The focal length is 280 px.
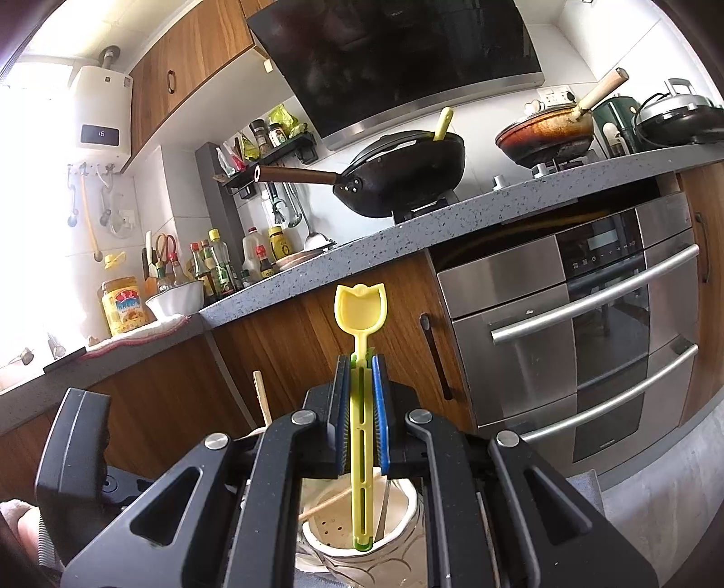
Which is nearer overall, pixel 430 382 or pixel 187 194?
pixel 430 382

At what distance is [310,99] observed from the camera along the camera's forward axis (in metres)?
0.760

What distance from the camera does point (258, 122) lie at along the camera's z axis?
0.871 m

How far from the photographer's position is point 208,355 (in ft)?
1.725

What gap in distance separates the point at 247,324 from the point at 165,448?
292mm

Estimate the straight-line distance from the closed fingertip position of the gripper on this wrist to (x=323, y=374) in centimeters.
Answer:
37.3

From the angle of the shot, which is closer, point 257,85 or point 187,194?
point 257,85

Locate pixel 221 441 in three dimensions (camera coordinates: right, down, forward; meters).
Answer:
(-0.039, 0.041, 0.064)

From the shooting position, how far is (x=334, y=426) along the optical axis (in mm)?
77

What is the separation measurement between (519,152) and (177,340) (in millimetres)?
886

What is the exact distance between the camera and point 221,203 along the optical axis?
100.9cm

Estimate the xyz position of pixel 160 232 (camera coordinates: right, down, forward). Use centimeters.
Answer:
(-77.1, -25.1, 86.4)

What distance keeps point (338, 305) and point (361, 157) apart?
1.663 ft

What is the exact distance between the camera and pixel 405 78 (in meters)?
0.704

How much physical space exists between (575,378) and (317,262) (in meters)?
0.481

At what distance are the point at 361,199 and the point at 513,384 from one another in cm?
48.7

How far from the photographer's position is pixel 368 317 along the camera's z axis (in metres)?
0.131

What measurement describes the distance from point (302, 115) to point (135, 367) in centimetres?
97.7

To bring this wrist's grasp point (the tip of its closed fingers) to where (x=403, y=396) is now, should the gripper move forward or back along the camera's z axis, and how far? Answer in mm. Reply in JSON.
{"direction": "back", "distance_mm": 36}

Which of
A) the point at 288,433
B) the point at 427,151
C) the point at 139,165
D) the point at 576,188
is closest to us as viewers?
the point at 288,433

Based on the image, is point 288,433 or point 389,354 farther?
point 389,354

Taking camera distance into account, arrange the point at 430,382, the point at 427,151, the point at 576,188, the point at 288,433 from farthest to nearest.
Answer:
the point at 427,151, the point at 430,382, the point at 576,188, the point at 288,433

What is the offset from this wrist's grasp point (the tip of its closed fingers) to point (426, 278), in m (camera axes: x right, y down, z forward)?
(0.098, -0.063, 0.271)

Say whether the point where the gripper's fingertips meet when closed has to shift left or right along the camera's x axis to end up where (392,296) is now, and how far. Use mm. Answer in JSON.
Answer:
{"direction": "right", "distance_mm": 51}

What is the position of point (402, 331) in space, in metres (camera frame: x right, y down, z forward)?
(0.068, 0.054, 0.426)

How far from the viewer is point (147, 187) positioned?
0.859 metres

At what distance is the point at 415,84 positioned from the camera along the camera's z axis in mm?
717
